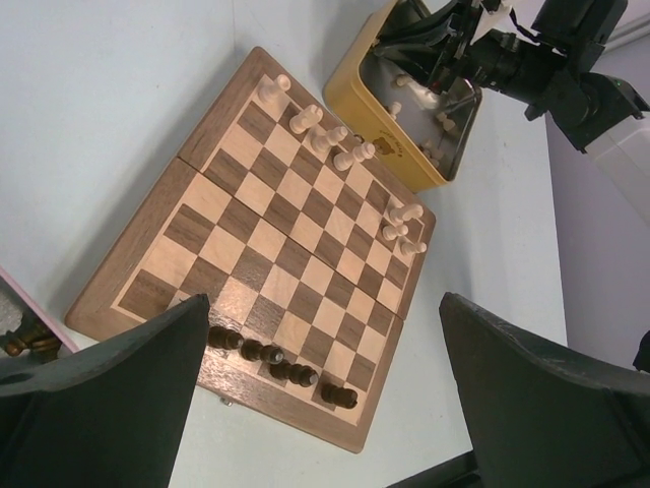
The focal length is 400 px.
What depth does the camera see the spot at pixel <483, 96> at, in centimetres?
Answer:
Somewhere near 65.4cm.
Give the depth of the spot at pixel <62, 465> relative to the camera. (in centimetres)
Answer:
That's 6.9cm.
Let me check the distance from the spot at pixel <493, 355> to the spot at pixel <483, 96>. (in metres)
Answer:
It's about 0.655m.
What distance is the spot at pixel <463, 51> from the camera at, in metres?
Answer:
0.397m from the camera.
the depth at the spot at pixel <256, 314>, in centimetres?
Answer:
33.3cm.
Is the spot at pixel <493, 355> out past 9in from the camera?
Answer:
no
